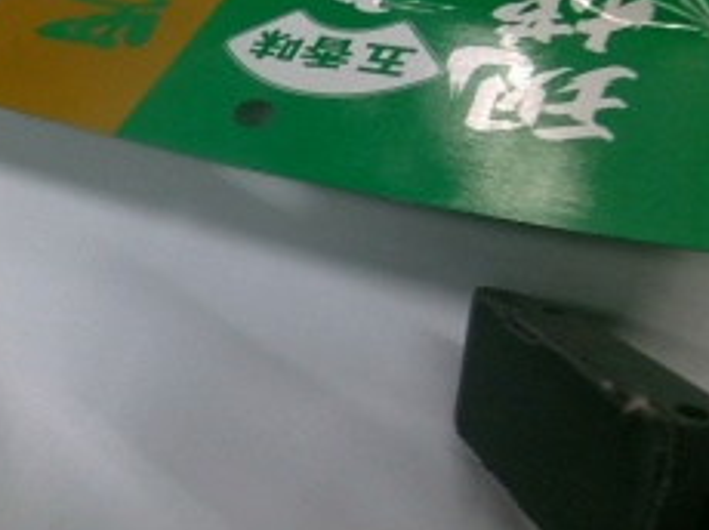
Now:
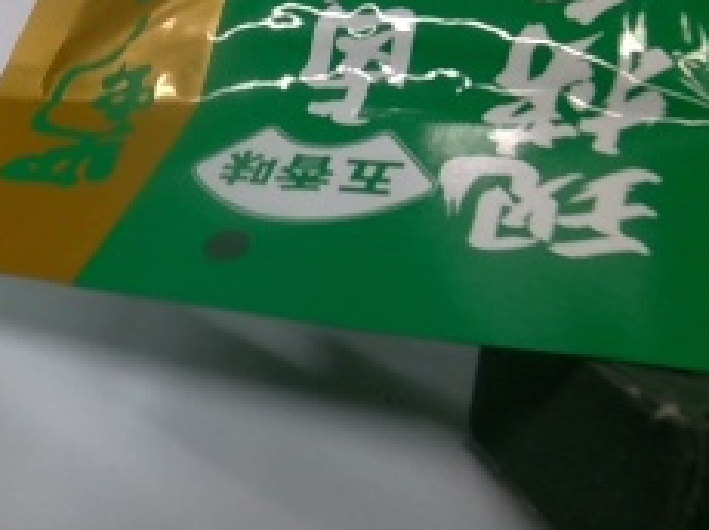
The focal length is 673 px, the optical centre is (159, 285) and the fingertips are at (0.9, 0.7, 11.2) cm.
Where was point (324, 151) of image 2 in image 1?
[346, 35]
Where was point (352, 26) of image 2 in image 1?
out of view
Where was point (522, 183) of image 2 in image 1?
[518, 73]
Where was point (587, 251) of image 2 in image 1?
[563, 135]
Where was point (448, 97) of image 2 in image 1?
out of view
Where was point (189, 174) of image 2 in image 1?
[221, 47]
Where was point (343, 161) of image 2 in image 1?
[363, 45]
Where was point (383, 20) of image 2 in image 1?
out of view
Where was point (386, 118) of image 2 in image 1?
[406, 9]
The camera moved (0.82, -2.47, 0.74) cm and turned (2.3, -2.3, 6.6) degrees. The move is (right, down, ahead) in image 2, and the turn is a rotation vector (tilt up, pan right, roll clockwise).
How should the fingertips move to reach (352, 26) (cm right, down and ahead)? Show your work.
In image 1: out of view, so can't triangulate
Estimated depth ≈ 12.6 cm
Right of the camera = (x − centre x) × depth / focal length = (352 − 159) × 12.6 / 673 = 3.6 cm
Down from the camera = (y − centre y) × depth / focal length = (26 − 285) × 12.6 / 673 = -4.8 cm
From the fingertips = (right, down, depth) − fingertips = (3.6, -4.8, 12.6) − (0.9, 0.7, 11.2) = (2.7, -5.5, 1.4) cm
Is that point where the fingertips would close? no
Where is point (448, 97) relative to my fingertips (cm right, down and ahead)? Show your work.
In image 1: out of view, so can't triangulate
Estimated depth ≈ 11.5 cm
Right of the camera = (x − centre x) × depth / focal length = (448 − 159) × 11.5 / 673 = 4.9 cm
Down from the camera = (y − centre y) × depth / focal length = (97 − 285) × 11.5 / 673 = -3.2 cm
From the fingertips = (right, down, depth) − fingertips = (4.9, -3.2, 11.5) − (0.9, 0.7, 11.2) = (4.0, -3.9, 0.3) cm
Is that point where the fingertips would close? no
